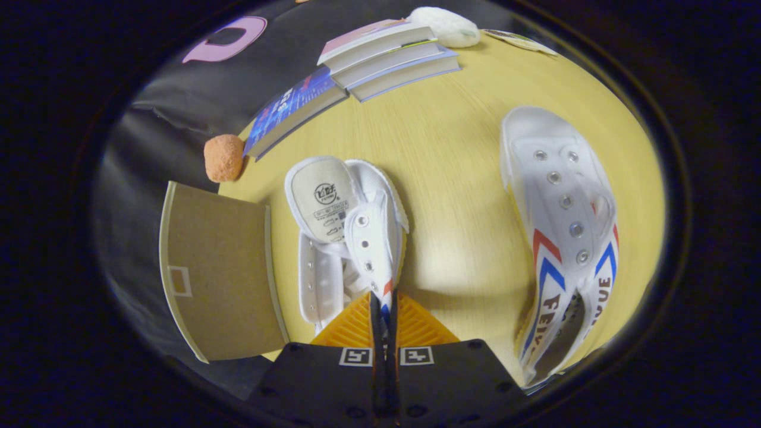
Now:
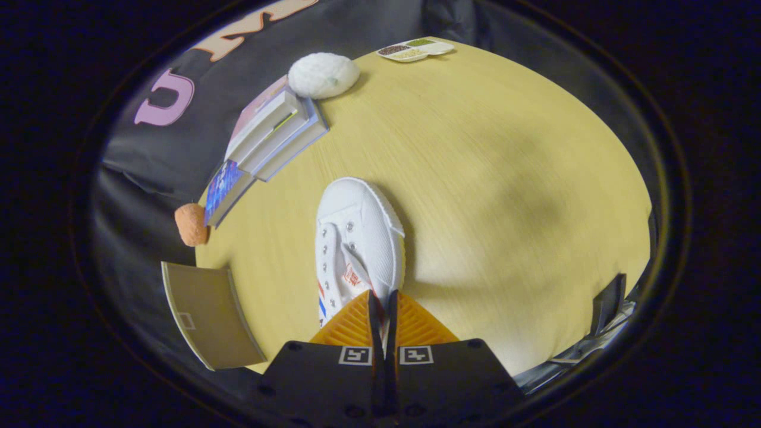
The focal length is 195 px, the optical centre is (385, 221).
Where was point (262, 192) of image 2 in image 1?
[351, 112]
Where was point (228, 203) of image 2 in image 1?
[289, 125]
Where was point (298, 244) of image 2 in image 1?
[423, 175]
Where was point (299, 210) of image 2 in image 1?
[429, 134]
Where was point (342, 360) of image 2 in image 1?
on the gripper
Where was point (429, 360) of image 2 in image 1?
on the gripper
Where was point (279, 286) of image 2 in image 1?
hidden
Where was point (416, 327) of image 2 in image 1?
on the gripper
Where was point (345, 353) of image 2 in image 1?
on the gripper
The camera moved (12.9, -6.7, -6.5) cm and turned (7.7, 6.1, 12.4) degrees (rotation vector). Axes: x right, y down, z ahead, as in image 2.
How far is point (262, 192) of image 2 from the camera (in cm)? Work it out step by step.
Match in image 1: (351, 112)
Lens distortion: too large to triangulate
Depth ≈ 31.5 cm
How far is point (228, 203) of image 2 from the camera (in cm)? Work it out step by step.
Match in image 1: (289, 125)
Lens distortion: too large to triangulate
Depth ≈ 35.4 cm
